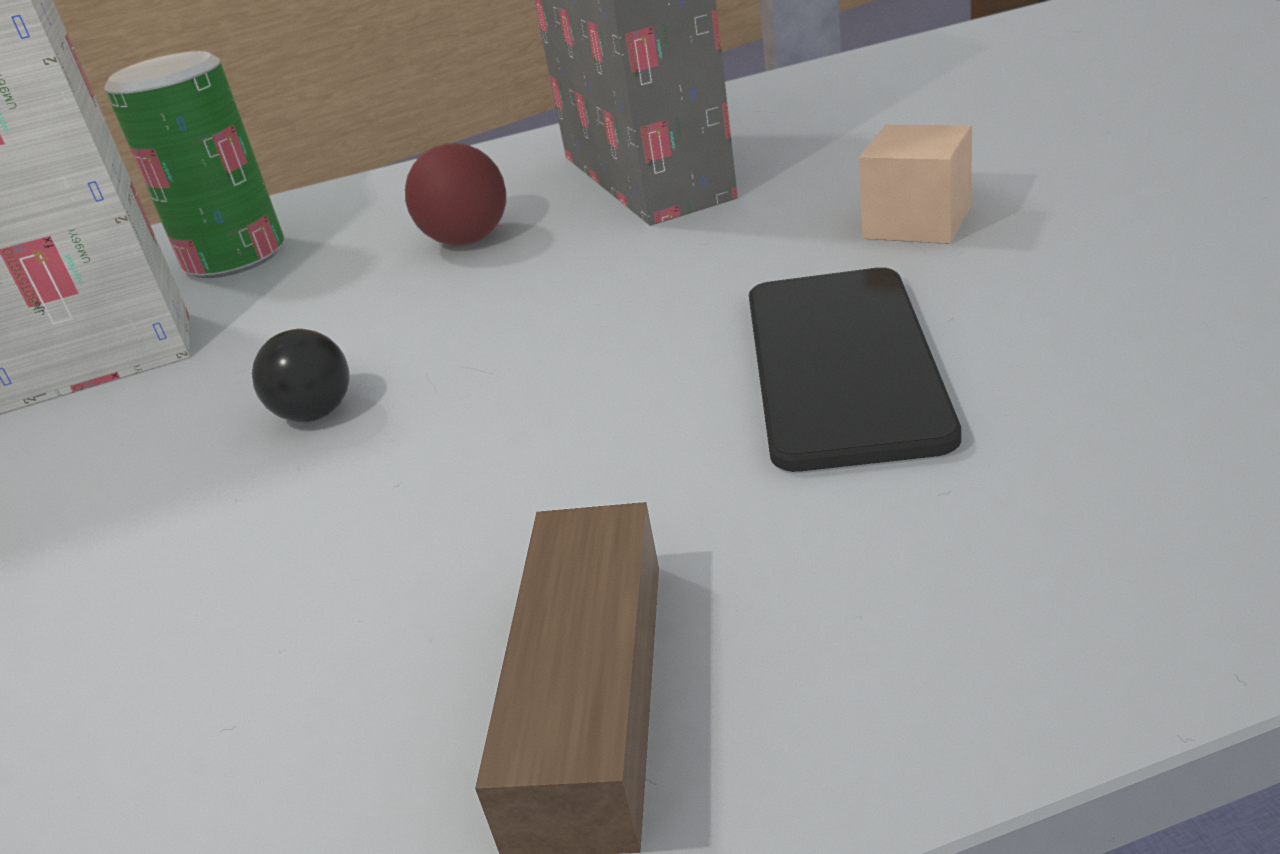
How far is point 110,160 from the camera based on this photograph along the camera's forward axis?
1.769 feet

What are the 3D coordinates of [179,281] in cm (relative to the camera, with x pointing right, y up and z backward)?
(-28.8, 9.1, -67.2)

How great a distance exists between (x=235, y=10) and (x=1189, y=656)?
3219 mm

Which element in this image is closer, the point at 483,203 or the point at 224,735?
the point at 224,735

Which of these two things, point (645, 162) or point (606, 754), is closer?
point (606, 754)

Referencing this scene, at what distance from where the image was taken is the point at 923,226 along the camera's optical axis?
1.805 feet

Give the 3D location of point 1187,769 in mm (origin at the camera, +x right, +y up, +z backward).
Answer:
(145, -91, -285)

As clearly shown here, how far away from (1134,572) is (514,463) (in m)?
0.23

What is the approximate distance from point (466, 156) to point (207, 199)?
160 millimetres

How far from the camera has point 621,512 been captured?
35.8 centimetres

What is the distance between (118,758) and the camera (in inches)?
13.44

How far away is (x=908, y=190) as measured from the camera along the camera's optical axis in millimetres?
543

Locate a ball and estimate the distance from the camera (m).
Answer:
[455, 194], 0.608 m

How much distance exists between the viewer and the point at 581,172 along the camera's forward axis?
2.371ft

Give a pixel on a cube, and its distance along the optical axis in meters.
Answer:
(916, 183), 0.539 meters

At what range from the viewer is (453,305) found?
1.906 feet

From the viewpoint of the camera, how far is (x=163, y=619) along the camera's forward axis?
39.6 cm

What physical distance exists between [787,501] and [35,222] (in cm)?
38.8

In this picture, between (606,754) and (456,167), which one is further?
(456,167)
